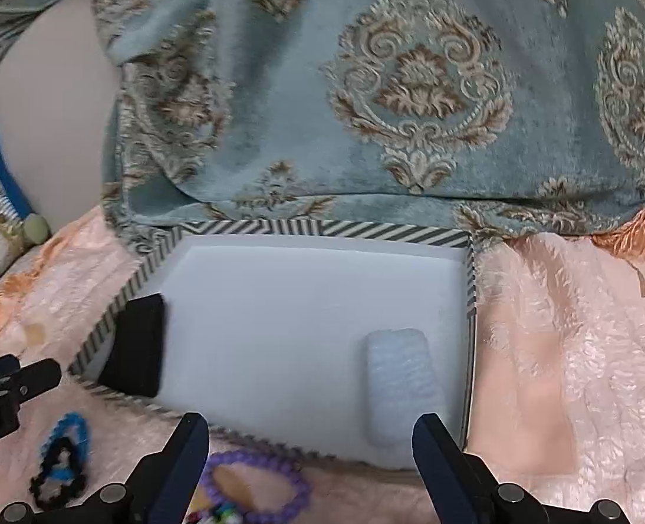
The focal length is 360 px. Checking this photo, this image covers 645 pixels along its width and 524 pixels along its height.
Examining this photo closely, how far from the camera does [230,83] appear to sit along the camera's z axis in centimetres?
39.7

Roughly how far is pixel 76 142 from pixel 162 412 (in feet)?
1.958

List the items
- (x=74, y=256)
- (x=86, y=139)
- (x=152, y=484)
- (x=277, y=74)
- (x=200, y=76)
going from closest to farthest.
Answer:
(x=152, y=484)
(x=277, y=74)
(x=200, y=76)
(x=74, y=256)
(x=86, y=139)

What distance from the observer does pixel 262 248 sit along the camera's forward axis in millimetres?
402

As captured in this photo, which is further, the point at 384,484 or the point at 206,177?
the point at 206,177

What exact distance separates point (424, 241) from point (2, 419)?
352mm

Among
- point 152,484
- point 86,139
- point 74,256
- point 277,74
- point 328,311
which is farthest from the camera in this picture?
point 86,139

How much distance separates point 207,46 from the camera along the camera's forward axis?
16.80 inches

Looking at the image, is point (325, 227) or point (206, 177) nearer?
point (325, 227)

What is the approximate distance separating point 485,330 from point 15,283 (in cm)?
68.7

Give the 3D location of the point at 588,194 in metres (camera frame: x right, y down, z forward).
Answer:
(0.316, -0.097, 0.347)

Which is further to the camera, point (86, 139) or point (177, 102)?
point (86, 139)

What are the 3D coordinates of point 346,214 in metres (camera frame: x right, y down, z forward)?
(0.027, -0.054, 0.407)

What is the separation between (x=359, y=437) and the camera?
0.220 metres

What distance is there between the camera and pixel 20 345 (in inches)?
14.19

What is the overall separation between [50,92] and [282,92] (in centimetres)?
49.1

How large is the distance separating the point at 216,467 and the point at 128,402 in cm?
9.3

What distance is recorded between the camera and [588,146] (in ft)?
1.025

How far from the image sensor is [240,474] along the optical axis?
0.210m

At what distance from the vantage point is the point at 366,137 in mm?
397

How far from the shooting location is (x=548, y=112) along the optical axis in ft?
1.031

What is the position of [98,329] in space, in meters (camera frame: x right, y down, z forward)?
(-0.218, 0.058, 0.301)

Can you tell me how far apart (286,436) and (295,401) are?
0.029m
